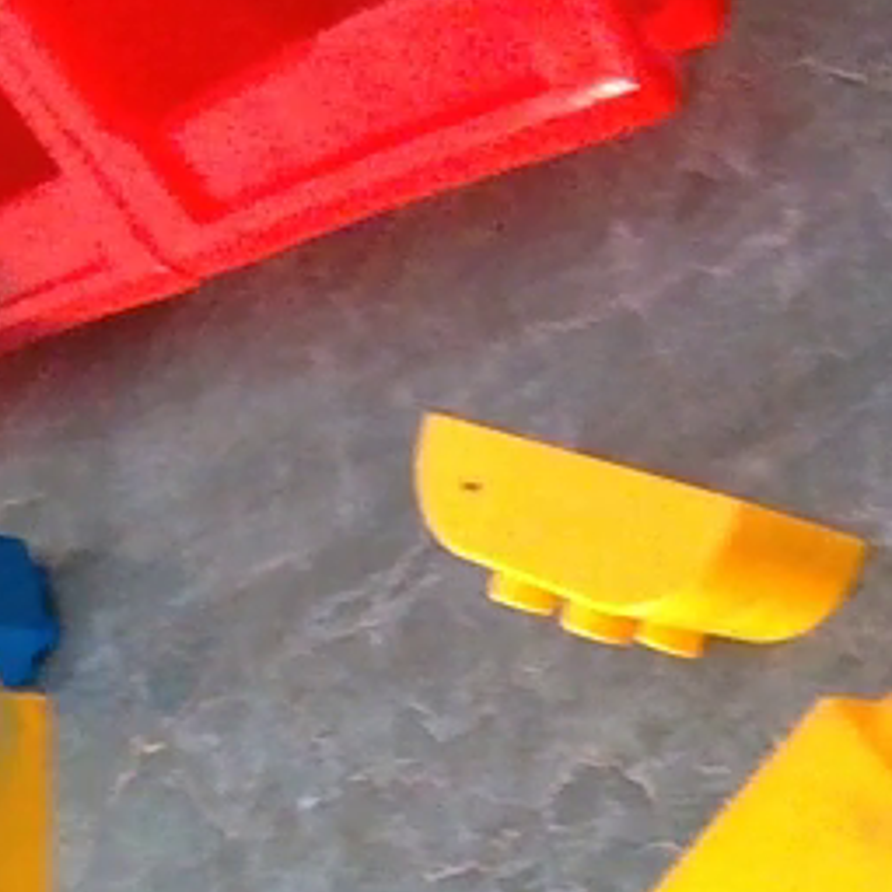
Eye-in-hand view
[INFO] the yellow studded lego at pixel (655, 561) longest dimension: 6.3 cm.
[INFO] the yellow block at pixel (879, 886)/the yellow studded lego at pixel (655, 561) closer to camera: The yellow block.
